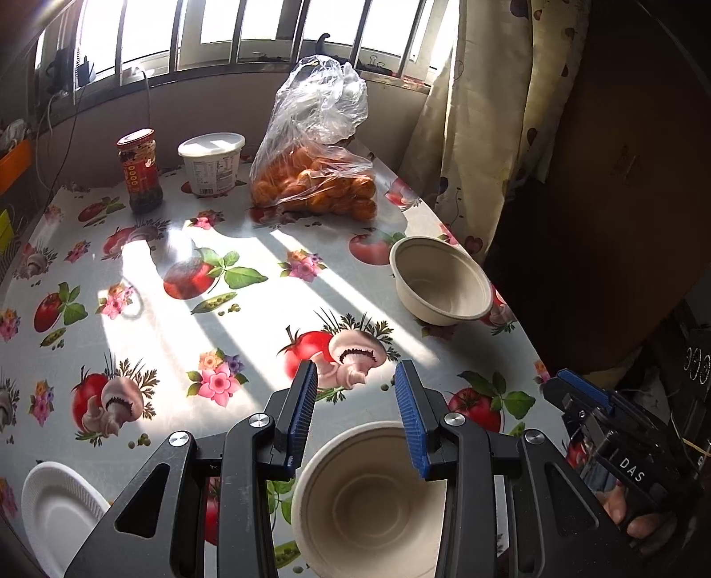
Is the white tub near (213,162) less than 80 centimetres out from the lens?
Yes.
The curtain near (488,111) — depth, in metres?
About 0.402 metres.
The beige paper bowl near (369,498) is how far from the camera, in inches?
About 7.0 inches.
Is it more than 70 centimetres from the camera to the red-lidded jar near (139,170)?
No.
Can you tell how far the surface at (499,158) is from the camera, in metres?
About 0.447 metres.
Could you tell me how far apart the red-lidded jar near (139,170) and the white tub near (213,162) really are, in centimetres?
About 12.7 centimetres.
